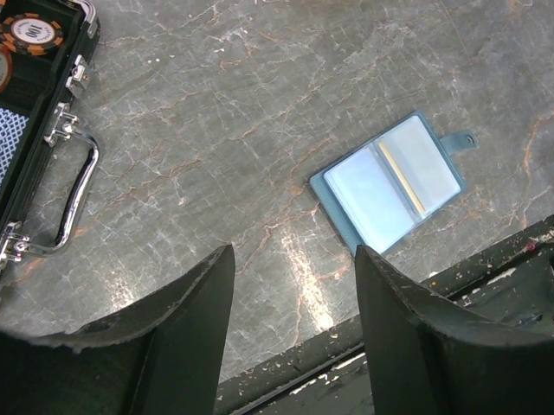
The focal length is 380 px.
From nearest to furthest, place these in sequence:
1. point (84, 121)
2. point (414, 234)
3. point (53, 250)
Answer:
point (53, 250) → point (84, 121) → point (414, 234)

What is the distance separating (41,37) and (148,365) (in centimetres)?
32.8

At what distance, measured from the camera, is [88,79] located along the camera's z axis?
304mm

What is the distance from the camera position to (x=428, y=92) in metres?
0.412

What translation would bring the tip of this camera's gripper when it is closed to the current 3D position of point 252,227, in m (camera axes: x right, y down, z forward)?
(-0.029, 0.000, 0.199)

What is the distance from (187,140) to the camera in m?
0.344

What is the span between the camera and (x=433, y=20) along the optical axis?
42.6cm

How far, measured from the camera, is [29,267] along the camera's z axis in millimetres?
304

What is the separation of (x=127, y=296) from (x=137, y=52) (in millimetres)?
215

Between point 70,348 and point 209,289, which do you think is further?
point 209,289

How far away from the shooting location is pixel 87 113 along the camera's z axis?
0.327 meters

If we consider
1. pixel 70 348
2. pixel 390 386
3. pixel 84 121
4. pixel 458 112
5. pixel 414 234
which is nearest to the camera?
pixel 70 348

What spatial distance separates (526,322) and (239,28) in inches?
17.34

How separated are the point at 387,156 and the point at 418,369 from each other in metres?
0.329

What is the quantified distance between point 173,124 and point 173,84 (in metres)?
0.038

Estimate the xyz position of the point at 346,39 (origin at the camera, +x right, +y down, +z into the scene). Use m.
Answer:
(0.075, -0.180, 0.395)

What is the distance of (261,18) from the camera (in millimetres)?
375

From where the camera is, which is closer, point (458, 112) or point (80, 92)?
point (80, 92)

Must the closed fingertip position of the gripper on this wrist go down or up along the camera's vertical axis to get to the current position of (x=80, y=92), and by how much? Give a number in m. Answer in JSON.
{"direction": "up", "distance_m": 0.112}

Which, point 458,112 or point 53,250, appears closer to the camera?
point 53,250

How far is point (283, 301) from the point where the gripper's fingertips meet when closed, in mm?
209

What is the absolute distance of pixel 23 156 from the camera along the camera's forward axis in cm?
27.6

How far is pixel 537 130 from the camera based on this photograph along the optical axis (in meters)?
0.444

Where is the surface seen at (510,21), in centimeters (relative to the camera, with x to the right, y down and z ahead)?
(29.6, -23.7, 45.5)

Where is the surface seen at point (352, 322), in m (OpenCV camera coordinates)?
(0.074, 0.112, 0.361)

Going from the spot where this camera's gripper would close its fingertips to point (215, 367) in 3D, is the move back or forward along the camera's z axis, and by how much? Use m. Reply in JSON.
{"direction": "back", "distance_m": 0.037}

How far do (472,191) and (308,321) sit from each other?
236 mm
